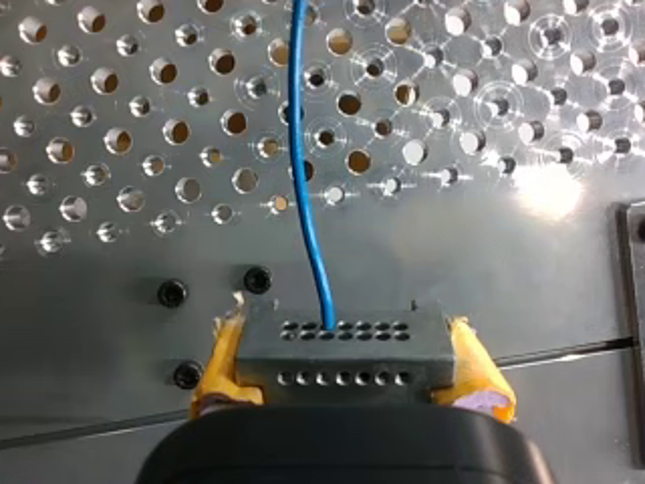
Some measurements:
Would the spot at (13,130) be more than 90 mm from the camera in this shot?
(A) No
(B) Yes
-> B
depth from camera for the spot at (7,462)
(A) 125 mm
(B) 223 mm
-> B
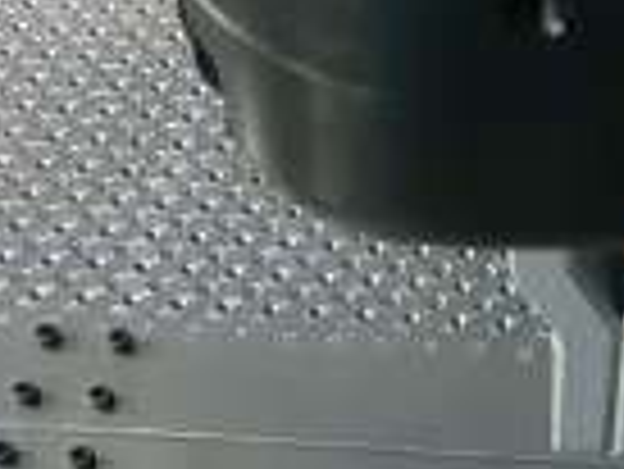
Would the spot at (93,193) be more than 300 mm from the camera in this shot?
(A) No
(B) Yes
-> B
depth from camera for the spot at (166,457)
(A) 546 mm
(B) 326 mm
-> A
